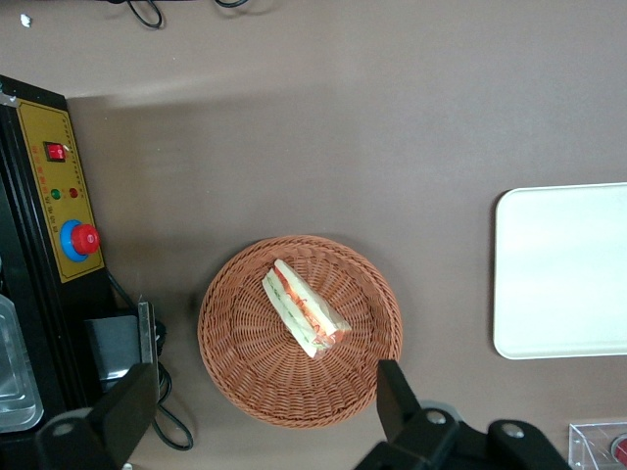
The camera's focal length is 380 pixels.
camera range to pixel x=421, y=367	0.604 meters.
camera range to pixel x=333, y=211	0.568 meters.
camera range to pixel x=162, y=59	0.540 meters.
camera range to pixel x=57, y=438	0.096 meters.
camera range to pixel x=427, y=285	0.583 meters.
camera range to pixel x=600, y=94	0.532 meters.
